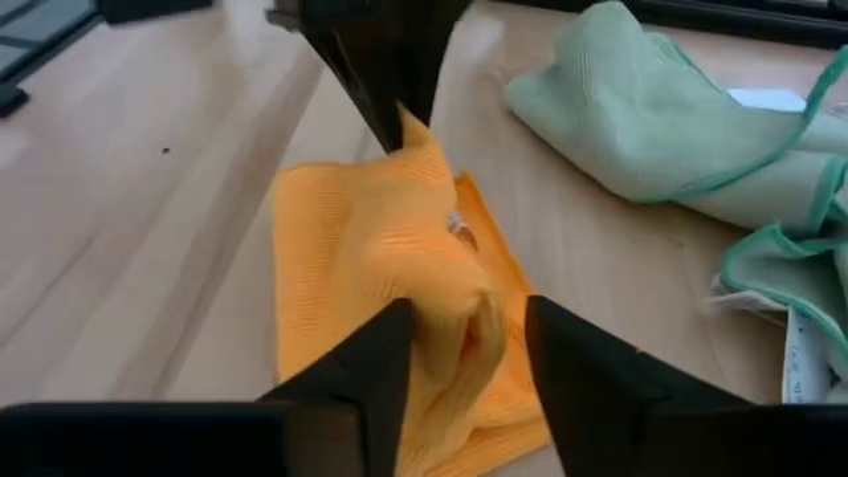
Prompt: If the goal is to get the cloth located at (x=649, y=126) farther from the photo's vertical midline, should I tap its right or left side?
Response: left

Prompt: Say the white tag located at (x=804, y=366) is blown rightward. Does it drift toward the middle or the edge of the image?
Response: the edge

